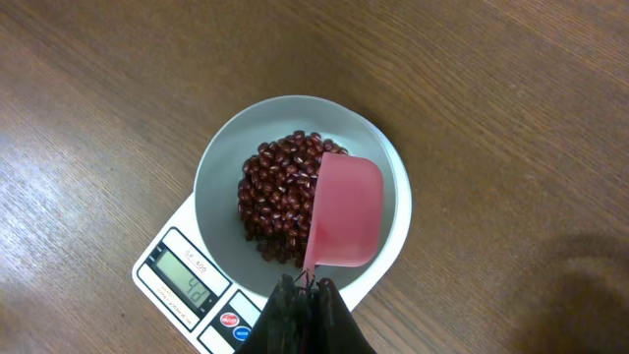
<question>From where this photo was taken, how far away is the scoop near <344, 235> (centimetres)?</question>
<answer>11.1 centimetres</answer>
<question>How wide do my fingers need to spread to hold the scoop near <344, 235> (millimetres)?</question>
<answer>24 millimetres</answer>
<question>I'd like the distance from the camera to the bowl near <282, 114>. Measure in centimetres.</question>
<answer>20.5 centimetres</answer>
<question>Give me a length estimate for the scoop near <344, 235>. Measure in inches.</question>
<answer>1.6 inches</answer>
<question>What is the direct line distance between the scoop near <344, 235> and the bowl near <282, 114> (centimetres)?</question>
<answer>11.5 centimetres</answer>
